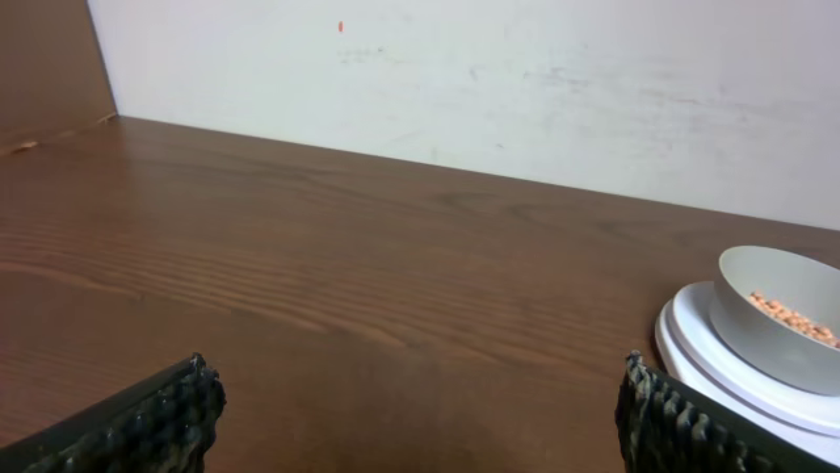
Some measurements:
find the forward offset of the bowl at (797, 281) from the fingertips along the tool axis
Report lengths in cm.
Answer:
Around 21.3 cm forward.
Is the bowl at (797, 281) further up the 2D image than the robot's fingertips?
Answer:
Yes.
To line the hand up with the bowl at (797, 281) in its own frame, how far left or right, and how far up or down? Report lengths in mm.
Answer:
Shift 295 mm to the right and 106 mm down.
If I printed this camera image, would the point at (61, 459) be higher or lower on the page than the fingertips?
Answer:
In the camera image, the point at (61, 459) appears lower than the fingertips.
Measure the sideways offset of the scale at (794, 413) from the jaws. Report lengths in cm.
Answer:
23.6 cm to the right.
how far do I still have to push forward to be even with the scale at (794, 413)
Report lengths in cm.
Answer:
It's 12.1 cm.
